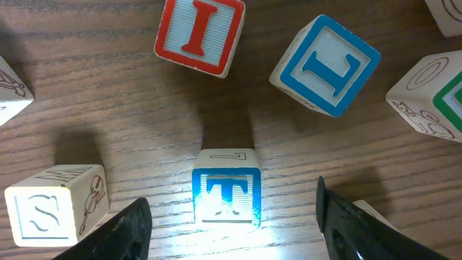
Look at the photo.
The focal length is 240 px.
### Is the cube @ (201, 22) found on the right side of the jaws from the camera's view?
No.

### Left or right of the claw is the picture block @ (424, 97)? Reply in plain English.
The picture block @ (424, 97) lies to the gripper's right.

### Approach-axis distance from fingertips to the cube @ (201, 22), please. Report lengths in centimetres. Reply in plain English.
Along the tool axis, the cube @ (201, 22) sits beyond the tool tip by 2.5cm.

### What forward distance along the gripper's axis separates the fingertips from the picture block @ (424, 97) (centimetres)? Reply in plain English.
Measured along the approach axis, the fingertips are short of the picture block @ (424, 97) by 2.3cm.

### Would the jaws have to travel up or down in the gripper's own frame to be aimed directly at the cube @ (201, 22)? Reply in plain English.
In the end effector's frame, pointing straight at the cube @ (201, 22) requires the gripper to move up.

